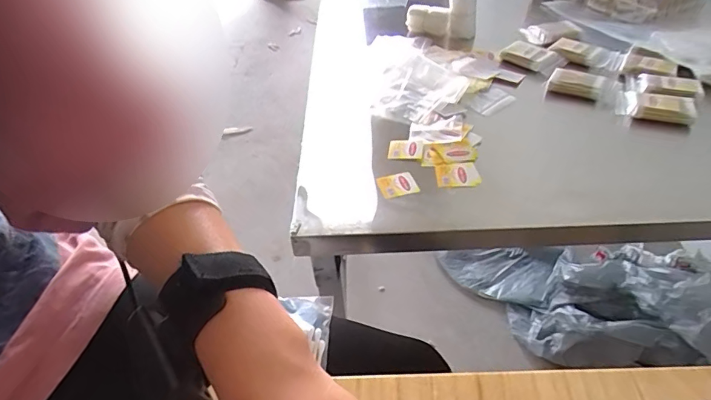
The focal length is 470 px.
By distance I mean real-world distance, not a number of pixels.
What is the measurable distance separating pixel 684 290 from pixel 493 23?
27.07 inches

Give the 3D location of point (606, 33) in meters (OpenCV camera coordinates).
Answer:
(0.408, -0.270, 0.772)

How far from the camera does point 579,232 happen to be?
1.623 feet

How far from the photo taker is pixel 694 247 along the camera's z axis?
0.945 meters

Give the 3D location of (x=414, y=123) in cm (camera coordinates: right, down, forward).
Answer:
(8.0, -10.3, 63.6)

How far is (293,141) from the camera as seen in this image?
59.58 inches

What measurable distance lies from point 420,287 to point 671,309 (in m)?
0.448

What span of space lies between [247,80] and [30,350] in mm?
1598

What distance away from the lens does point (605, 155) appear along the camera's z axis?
2.002 feet

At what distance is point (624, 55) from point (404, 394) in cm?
67.5

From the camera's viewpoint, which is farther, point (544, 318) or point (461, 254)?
point (461, 254)

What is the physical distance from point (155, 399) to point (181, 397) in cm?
2.2

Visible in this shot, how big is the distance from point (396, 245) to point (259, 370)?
1.005ft

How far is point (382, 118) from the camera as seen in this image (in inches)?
26.35

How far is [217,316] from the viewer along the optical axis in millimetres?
227

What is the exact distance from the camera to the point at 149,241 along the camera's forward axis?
0.264m

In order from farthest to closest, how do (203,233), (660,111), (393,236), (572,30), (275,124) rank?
(275,124) → (572,30) → (660,111) → (393,236) → (203,233)

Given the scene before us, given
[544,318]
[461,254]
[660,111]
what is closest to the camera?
[660,111]

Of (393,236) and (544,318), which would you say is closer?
(393,236)

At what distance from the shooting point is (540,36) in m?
0.780

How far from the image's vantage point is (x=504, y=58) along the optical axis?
75.6 centimetres

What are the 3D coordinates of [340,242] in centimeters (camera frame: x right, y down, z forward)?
(-1.7, 4.7, 50.1)
